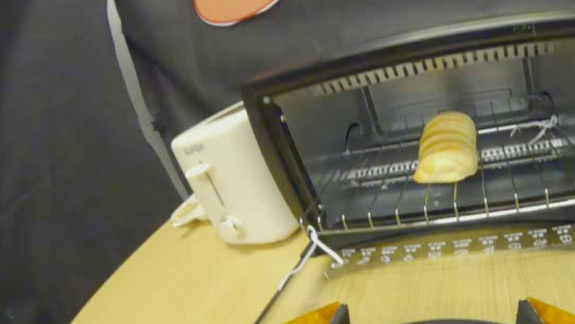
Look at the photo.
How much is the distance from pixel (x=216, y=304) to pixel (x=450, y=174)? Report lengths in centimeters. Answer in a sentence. The direct distance between pixel (x=216, y=304) and pixel (x=450, y=174) works out to 27.2 cm.
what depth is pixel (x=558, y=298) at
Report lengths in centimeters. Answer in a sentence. In camera coordinates, pixel (x=558, y=298) has a depth of 15.5 cm.
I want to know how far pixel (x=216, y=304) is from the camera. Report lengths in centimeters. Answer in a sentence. The range from the camera to pixel (x=216, y=304) is 33.4 cm.
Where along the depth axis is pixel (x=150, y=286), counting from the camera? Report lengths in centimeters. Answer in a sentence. The camera sees pixel (x=150, y=286) at a depth of 44.2 cm.
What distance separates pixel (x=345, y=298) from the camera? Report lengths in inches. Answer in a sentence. Pixel (x=345, y=298) appears at a camera distance of 10.2 in.
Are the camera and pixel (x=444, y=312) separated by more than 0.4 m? No.
